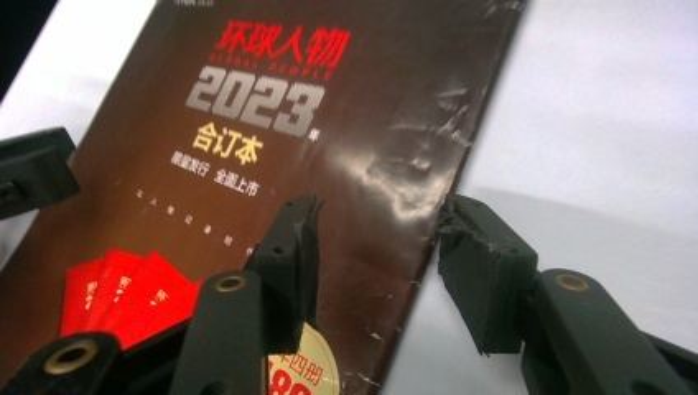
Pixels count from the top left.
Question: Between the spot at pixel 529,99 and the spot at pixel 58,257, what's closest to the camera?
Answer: The spot at pixel 529,99.

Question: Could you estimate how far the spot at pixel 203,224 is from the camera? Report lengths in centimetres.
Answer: About 15.0 centimeters.

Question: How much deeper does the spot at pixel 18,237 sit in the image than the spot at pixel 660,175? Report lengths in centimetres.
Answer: About 11.4 centimeters.

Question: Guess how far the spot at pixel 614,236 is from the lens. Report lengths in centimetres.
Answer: About 9.2 centimeters.

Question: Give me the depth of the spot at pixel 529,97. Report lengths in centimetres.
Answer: About 11.1 centimeters.

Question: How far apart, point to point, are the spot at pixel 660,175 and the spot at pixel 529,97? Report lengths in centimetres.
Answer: About 4.0 centimeters.

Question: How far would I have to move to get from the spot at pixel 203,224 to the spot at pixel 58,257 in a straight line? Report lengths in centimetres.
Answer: About 9.8 centimeters.

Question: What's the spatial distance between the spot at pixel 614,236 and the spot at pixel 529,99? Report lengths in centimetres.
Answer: About 4.7 centimeters.

